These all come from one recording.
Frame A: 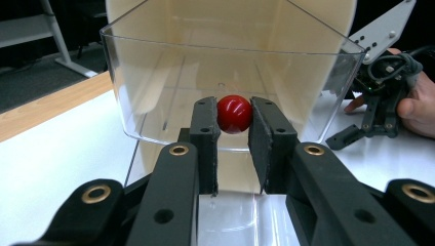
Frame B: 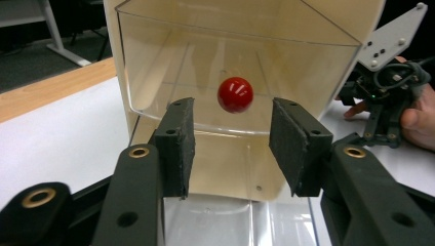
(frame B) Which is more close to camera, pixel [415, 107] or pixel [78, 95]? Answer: Pixel [415, 107]
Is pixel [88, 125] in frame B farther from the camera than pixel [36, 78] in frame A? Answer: No
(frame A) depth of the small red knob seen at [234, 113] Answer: About 10.5 centimetres
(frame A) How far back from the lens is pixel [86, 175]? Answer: About 23.8 centimetres
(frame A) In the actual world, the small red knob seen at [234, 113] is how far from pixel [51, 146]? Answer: About 26.5 centimetres
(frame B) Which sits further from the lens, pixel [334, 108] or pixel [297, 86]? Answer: Pixel [334, 108]
